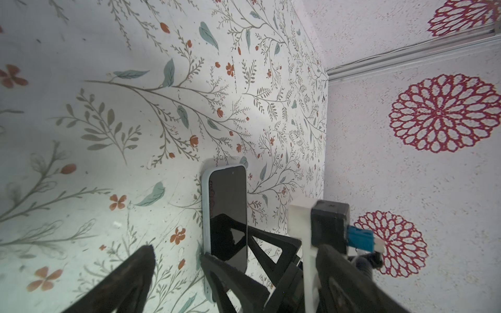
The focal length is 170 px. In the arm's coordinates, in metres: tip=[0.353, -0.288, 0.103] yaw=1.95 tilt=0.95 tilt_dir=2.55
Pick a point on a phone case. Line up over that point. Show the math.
Phone case: pixel (206, 213)
Where the gripper would land: (149, 216)
Offset right in the image ~ 0.061 m
Offset up in the image ~ -0.010 m
Image right, in the arm's axes = (cos(yaw), sin(yaw)) = (cos(1.95), sin(1.95)) = (-0.370, 0.929)
Image up, in the arm's axes = (-sin(yaw), cos(yaw)) = (-0.929, -0.370)
Move = offset right * image right + offset up * image up = 0.061 * (-0.370, 0.929) + (-0.010) * (-0.929, -0.370) = (-0.013, 0.060) m
Target = tip + move = (0.353, -0.288) + (-0.013, 0.060) = (0.340, -0.228) m
Length of the move = sqrt((-0.013)**2 + 0.060**2) = 0.061 m
Lined up already (within 0.02 m)? 0.061 >= 0.02, so no
